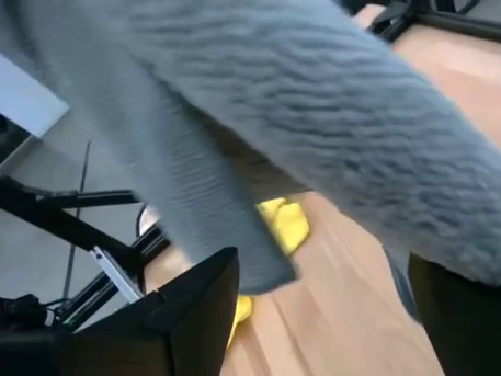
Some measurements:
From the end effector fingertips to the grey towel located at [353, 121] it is 1.9 inches.
